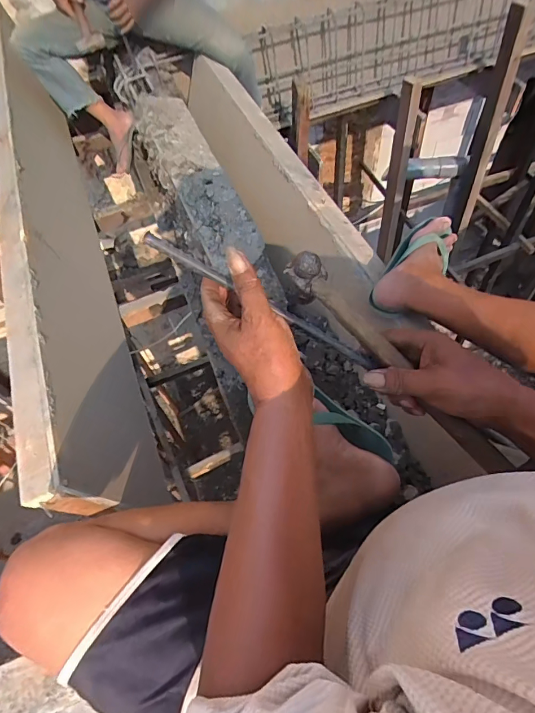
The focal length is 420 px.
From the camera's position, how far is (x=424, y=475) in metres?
0.781

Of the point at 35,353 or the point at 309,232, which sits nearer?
the point at 35,353

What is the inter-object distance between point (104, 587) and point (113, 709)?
107 mm

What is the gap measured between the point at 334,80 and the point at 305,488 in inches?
67.75

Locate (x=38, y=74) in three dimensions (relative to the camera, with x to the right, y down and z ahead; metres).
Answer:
(-0.669, -0.824, 1.220)

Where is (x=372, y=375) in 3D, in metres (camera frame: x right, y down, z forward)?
(0.102, 0.018, 0.406)

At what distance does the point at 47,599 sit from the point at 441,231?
2.857ft

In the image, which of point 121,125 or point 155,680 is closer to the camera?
point 155,680

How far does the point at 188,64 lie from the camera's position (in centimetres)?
121.2

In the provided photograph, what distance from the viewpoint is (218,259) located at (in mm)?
911

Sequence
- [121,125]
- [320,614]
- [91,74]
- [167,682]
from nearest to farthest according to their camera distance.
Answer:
[320,614]
[167,682]
[121,125]
[91,74]

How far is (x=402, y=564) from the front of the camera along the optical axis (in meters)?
0.301

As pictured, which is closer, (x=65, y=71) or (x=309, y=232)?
(x=309, y=232)

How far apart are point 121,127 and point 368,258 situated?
990mm

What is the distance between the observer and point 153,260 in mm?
2523

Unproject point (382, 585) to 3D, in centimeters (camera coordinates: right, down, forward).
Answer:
(8.5, 16.8, 30.6)

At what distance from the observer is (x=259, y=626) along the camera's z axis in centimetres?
26.8

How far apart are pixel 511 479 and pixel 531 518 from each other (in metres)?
0.086

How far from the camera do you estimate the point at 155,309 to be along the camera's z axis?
1344 mm

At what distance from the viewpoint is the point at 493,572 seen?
0.736 feet

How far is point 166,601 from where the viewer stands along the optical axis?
0.408 m

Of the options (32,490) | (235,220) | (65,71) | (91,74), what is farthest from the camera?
(91,74)

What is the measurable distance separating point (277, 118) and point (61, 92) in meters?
0.750
